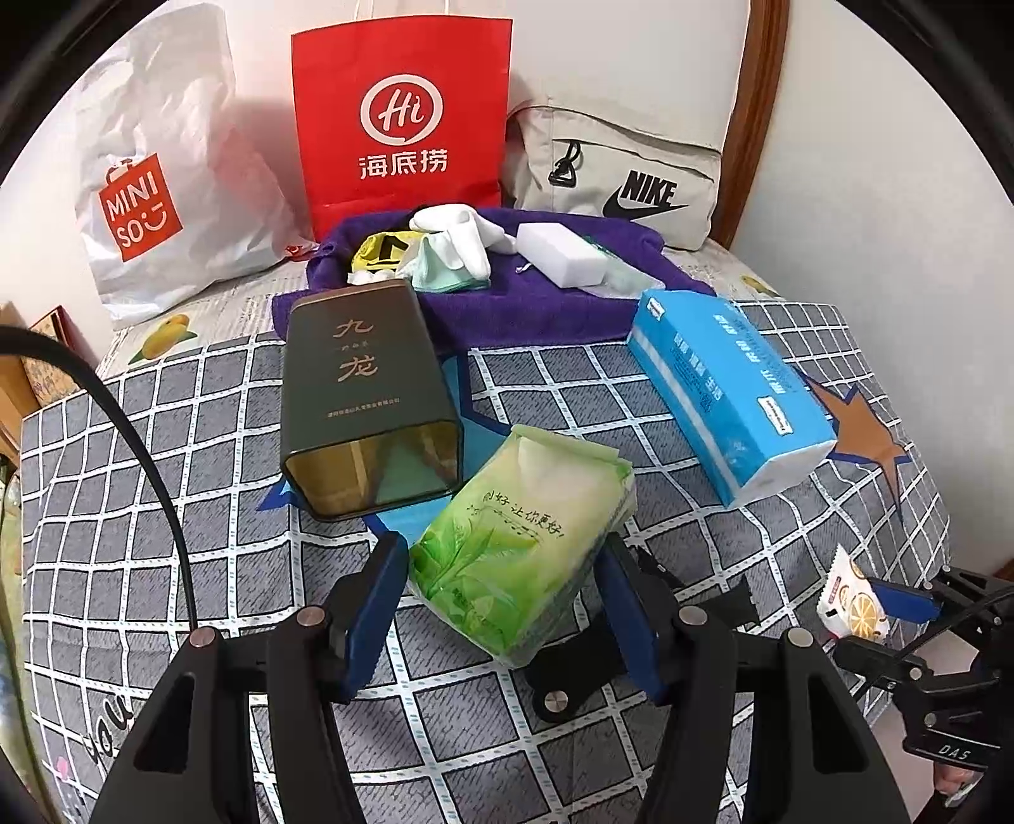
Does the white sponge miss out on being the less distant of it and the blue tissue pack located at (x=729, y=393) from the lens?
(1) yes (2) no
1
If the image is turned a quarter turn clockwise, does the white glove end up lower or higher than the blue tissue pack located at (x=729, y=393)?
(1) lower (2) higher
2
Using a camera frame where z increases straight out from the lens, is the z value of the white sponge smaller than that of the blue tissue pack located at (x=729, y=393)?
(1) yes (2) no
2
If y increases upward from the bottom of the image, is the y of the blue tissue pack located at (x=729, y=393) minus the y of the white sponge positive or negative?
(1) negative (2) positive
1
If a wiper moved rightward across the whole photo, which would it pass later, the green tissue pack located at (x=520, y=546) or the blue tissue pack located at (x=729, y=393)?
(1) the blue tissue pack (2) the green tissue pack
1
